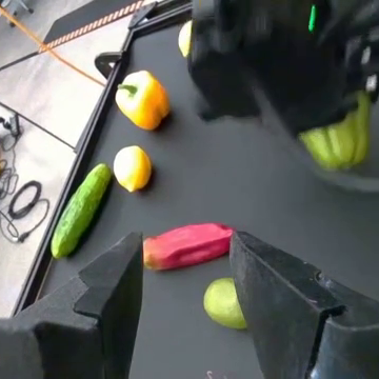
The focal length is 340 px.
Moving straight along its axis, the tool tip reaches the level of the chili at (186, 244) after 10 in.
